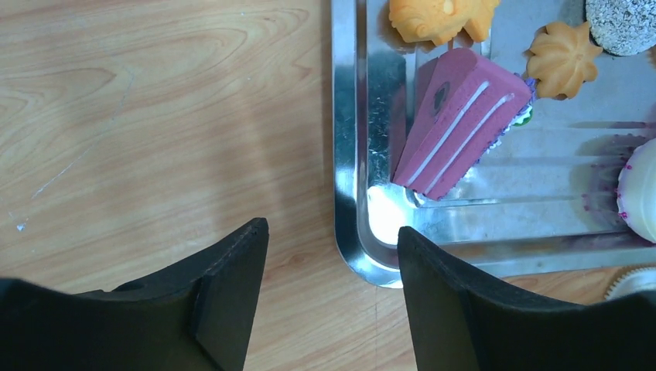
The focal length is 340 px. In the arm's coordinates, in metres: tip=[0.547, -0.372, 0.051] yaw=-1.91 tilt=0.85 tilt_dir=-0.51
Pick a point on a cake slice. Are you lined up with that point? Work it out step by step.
Cake slice: pixel (476, 96)
Going straight down, the gripper lands at: (323, 222)
Offset right in the picture ≈ 0.057 m
Offset up in the picture ≈ 0.059 m
Picture right, in the arm's axes = (cos(yaw), sin(yaw)) = (cos(-1.91), sin(-1.91)) = (-0.333, -0.943)
Picture up, in the arm's axes = (-sin(yaw), cos(yaw)) = (0.943, -0.333)
Move = offset right × picture right + offset up × picture up = 0.057 × (-0.333, -0.943) + 0.059 × (0.943, -0.333) = (0.037, -0.073) m
Target = tip + move = (0.547, -0.372) + (0.037, -0.073) = (0.584, -0.445) m
Length of the move = √(0.037² + (-0.073)²) = 0.082 m
Lined up (within 0.02 m)? 0.082 ≥ 0.02, so no
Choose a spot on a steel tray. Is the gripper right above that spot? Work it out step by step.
Steel tray: pixel (524, 219)
Going straight down, the gripper lands at: (323, 222)
Offset right in the picture ≈ 0.122 m
Offset up in the picture ≈ 0.001 m
Picture right, in the arm's axes = (cos(yaw), sin(yaw)) = (cos(-1.91), sin(-1.91)) = (-0.333, -0.943)
Picture up, in the arm's axes = (-sin(yaw), cos(yaw)) = (0.943, -0.333)
Move = offset right × picture right + offset up × picture up = 0.122 × (-0.333, -0.943) + 0.001 × (0.943, -0.333) = (-0.040, -0.115) m
Target = tip + move = (0.547, -0.372) + (-0.040, -0.115) = (0.507, -0.487) m
Length of the move = √((-0.040)² + (-0.115)²) = 0.122 m
Lined up (within 0.02 m)? 0.122 ≥ 0.02, so no
